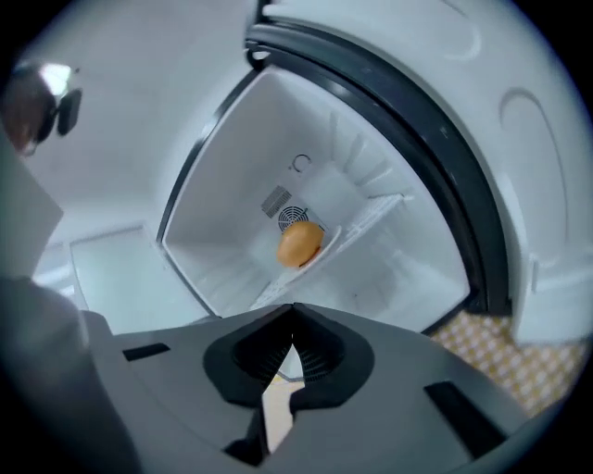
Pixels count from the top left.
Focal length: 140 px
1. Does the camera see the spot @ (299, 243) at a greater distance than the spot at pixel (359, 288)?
No
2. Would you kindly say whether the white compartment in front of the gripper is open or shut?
It is open.
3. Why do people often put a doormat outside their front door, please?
It lets people wipe dirt off their shoes before going inside.
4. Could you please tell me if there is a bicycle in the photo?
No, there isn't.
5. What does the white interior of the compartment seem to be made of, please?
Plastic
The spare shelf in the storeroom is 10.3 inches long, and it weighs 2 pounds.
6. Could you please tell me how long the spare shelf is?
10.3 inches
